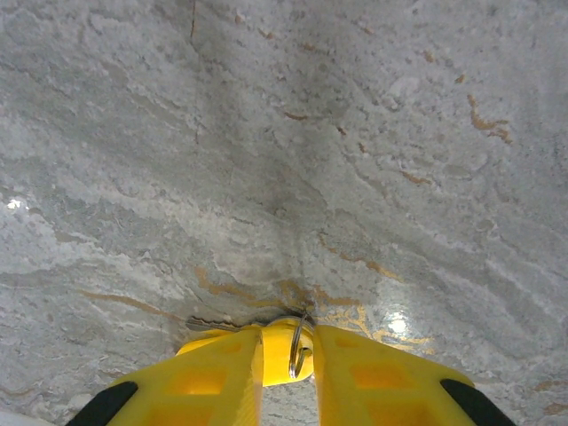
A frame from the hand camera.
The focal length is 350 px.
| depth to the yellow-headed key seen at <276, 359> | 10.5 centimetres |
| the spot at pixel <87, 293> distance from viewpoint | 11.3 centimetres |
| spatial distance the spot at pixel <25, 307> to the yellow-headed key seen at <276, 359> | 8.8 centimetres |
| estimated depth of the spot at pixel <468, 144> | 8.7 centimetres |
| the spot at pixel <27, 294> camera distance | 11.5 centimetres |
